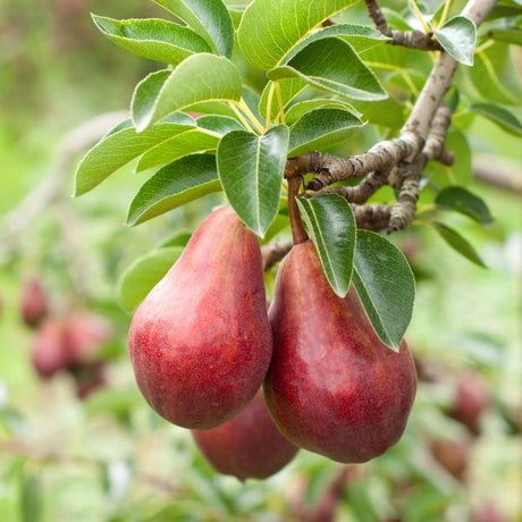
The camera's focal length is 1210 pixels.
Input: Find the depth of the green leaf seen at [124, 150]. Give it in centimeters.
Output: 55.8 cm
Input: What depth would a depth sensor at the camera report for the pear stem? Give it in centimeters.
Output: 57.6 cm
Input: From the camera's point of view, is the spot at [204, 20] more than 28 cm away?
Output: yes
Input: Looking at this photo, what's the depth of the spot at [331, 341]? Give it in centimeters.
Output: 55.2 cm
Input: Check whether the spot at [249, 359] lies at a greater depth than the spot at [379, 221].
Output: no
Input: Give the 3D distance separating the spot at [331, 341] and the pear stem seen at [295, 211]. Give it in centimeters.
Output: 6.7 cm
